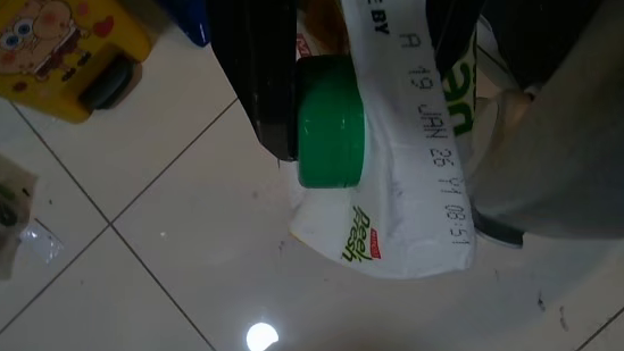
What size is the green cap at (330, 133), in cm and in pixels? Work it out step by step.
True size ≈ 2.5 cm
Opposite edges: (329, 55), (332, 186)
Apparent size = √((332 - 329)² + (186 - 55)²) = 131 px
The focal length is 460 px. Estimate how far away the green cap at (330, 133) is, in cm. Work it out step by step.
Distance from the camera = focal length · true size / apparent size = 460 · 2.5 / 131 = 8.8 cm
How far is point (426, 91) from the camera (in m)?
0.073
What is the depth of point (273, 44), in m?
0.068
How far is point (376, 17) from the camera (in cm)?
7.0
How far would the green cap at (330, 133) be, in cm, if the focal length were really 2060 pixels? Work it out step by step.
Distance from the camera = focal length · true size / apparent size = 2060 · 2.5 / 131 = 39.3 cm
